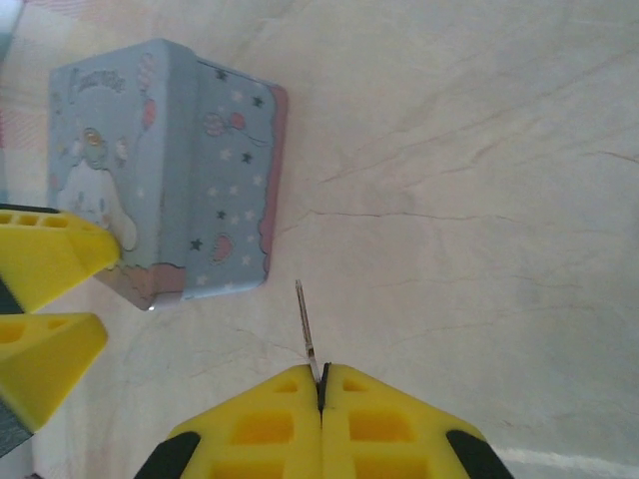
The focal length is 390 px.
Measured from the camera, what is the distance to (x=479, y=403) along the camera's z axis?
15.9cm

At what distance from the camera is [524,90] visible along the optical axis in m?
0.145

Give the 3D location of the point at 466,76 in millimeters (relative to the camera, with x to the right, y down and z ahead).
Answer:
(62, -67, 159)

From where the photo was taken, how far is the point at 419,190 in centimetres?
17.4

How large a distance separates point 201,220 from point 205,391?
159 mm

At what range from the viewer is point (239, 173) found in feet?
0.690

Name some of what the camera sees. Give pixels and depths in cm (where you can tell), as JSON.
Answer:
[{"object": "key", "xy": [306, 318]}, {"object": "pale blue cartoon tin", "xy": [165, 170], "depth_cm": 18.0}]

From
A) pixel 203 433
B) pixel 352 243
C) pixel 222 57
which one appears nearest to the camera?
pixel 203 433

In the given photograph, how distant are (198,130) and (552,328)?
0.566 feet

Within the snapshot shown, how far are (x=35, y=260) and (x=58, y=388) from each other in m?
0.085

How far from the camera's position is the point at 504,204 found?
151 mm

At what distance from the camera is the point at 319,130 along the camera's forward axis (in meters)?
0.212

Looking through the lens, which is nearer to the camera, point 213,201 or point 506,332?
point 506,332

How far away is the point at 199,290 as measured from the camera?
0.205 meters

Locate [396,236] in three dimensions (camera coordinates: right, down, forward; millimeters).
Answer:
(38, -2, 182)

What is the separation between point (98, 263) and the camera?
20.7cm

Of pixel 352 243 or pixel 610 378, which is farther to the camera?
pixel 352 243

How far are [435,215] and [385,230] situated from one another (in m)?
0.026
